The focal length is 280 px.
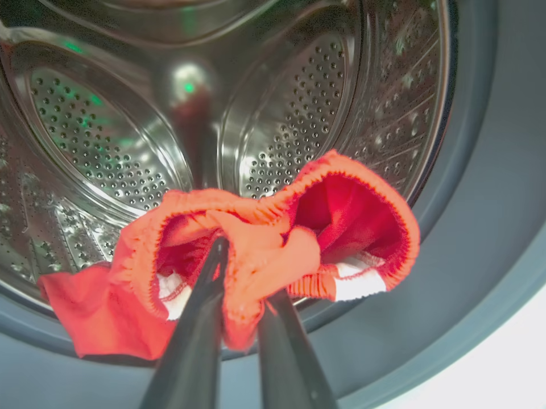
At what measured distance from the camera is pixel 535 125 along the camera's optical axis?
98 mm

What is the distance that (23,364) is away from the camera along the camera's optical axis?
14.0 cm

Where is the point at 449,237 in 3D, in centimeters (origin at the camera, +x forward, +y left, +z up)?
(13.2, -7.9, -1.5)

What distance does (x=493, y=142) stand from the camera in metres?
0.114

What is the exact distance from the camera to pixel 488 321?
0.417 ft

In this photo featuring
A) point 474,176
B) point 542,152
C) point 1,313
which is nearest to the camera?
point 542,152

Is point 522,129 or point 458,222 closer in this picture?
point 522,129

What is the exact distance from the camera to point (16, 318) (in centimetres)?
15.8

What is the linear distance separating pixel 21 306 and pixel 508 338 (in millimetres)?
297

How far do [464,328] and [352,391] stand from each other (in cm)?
6.4

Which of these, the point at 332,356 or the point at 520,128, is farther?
the point at 332,356

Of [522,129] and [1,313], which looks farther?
[1,313]

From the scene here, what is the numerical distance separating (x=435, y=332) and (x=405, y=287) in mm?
24

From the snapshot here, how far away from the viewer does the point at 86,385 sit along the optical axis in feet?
0.496

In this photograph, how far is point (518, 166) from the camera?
107 mm

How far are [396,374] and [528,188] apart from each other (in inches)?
3.96

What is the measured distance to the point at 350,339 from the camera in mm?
159

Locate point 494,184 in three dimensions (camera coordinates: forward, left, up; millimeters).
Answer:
(116, -86, 7)

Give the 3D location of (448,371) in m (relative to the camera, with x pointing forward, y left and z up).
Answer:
(0.156, -0.097, -0.093)

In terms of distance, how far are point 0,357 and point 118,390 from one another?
73mm

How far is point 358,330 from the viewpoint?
158 millimetres

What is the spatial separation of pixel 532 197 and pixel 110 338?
22.5 cm

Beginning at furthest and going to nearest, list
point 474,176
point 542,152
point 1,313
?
point 1,313 > point 474,176 > point 542,152
